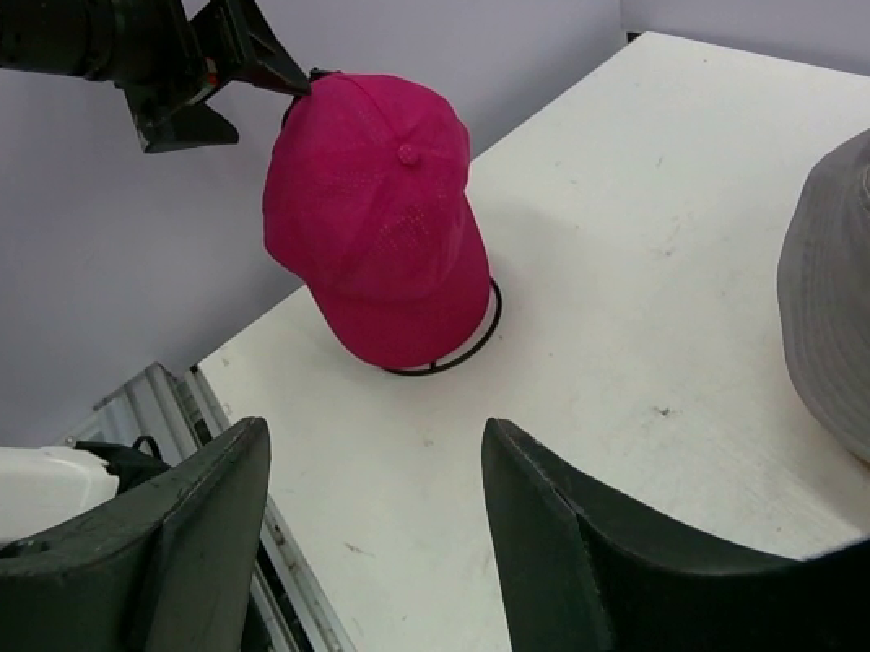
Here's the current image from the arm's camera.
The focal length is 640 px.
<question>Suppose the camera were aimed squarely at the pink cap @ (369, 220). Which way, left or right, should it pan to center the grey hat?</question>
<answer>Right.</answer>
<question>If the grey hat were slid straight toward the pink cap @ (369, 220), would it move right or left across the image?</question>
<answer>Left.</answer>
